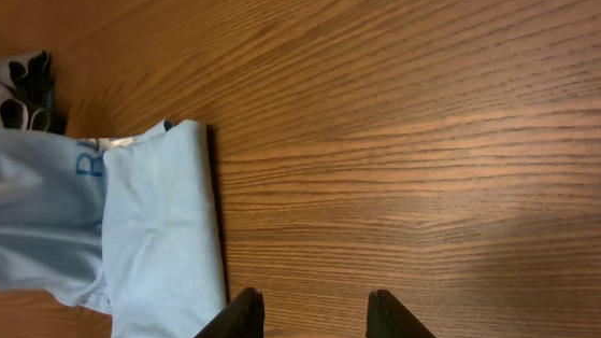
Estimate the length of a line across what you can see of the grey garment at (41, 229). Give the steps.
True size ≈ 17.6 cm
Edges: (41, 132), (41, 287)
Size in pixels = 287 - 132 = 155 px
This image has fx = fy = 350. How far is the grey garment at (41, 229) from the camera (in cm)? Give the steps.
Distance from the camera = focal length * true size / size in pixels = 350 * 17.6 / 155 = 39.7 cm
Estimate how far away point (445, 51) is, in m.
0.252
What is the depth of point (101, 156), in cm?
42.4
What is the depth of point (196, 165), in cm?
35.6
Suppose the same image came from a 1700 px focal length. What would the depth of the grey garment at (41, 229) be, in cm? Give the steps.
Distance from the camera = focal length * true size / size in pixels = 1700 * 17.6 / 155 = 193.0 cm
